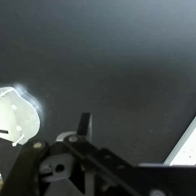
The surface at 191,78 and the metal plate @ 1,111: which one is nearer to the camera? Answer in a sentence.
Of the metal plate @ 1,111 and the surface at 191,78, the one nearer the lens is the surface at 191,78.

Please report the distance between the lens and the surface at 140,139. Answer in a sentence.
Relative to the camera, the surface at 140,139 sits at a depth of 0.524 m.

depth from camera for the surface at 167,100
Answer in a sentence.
Along the camera's viewing axis, the surface at 167,100 is 0.461 m out.

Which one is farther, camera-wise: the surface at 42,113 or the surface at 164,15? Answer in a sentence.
From the camera's viewpoint, the farther of the surface at 42,113 and the surface at 164,15 is the surface at 42,113.

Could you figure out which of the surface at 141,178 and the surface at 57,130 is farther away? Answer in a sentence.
Between the surface at 141,178 and the surface at 57,130, the greater distance from the camera belongs to the surface at 57,130.

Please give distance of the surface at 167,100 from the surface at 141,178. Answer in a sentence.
The direct distance between the surface at 167,100 and the surface at 141,178 works out to 0.413 m.

